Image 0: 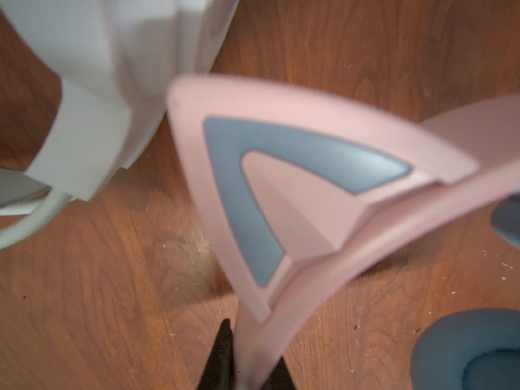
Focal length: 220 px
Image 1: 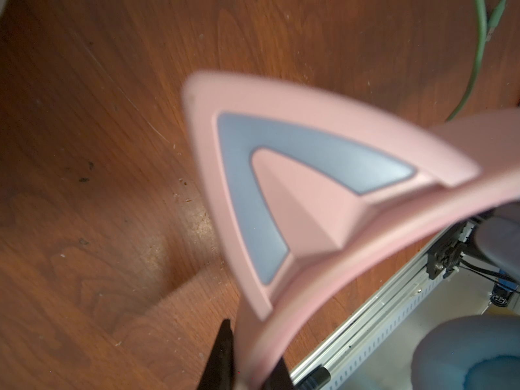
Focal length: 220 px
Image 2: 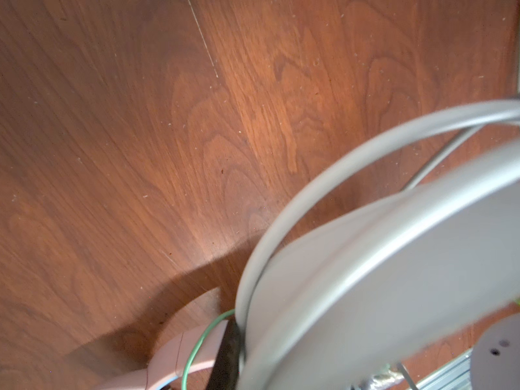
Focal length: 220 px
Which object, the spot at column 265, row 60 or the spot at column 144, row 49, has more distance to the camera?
the spot at column 265, row 60

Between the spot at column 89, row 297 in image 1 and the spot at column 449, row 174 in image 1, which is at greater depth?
the spot at column 89, row 297 in image 1

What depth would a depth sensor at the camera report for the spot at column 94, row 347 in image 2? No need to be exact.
~165mm

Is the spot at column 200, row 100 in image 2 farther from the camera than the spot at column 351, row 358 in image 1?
no

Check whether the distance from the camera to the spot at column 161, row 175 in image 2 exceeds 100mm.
yes

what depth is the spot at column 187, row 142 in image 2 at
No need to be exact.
~148mm

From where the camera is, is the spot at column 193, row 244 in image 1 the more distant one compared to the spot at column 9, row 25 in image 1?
yes

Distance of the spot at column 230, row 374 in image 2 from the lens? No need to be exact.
~66mm

